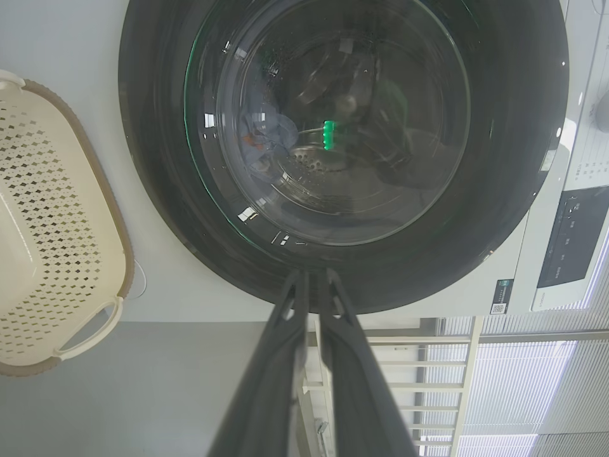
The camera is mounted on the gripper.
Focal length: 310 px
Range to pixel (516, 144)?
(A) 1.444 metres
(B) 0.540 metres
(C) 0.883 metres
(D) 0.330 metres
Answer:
(D)
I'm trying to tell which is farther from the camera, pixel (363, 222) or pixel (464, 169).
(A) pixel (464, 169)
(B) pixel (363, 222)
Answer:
(B)
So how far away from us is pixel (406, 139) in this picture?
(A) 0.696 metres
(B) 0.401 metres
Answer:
(B)
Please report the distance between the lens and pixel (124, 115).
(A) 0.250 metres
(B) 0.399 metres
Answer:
(B)
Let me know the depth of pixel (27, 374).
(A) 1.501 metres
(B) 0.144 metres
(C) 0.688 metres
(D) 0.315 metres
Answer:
(D)
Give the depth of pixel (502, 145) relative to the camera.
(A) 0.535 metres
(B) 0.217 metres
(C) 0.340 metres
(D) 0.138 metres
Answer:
(C)
